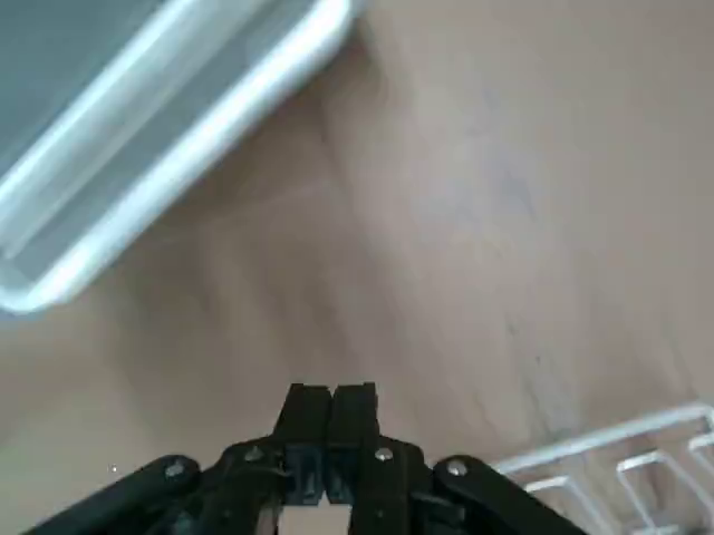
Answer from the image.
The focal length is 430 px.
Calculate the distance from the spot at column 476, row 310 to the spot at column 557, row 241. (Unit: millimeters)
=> Around 93 millimetres.
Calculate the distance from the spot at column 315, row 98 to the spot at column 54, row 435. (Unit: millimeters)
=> Around 450 millimetres.
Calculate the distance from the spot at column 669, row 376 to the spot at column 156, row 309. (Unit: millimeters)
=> Around 490 millimetres.
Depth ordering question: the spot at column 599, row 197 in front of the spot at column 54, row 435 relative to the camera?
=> Yes.
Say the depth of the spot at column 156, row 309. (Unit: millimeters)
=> Around 431 millimetres.
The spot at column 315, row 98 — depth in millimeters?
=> Around 385 millimetres.
